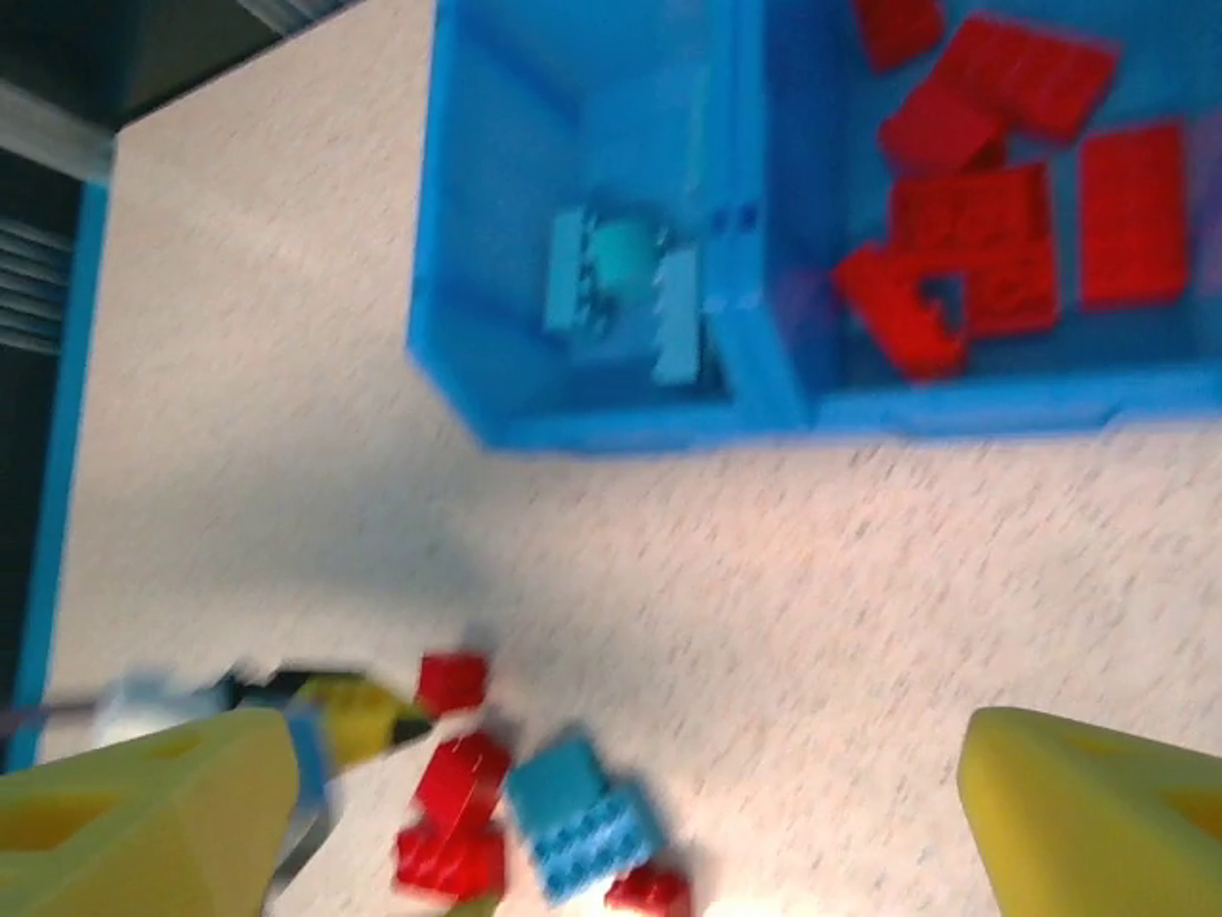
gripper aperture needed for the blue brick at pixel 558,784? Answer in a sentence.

The breadth of the blue brick at pixel 558,784 is about 4.5 centimeters.

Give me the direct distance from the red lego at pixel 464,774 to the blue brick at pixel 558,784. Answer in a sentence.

Taking depth into account, the red lego at pixel 464,774 and the blue brick at pixel 558,784 are 5.3 centimeters apart.

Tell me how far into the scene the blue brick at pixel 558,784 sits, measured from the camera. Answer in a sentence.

The blue brick at pixel 558,784 appears at a camera distance of 36.2 centimeters.

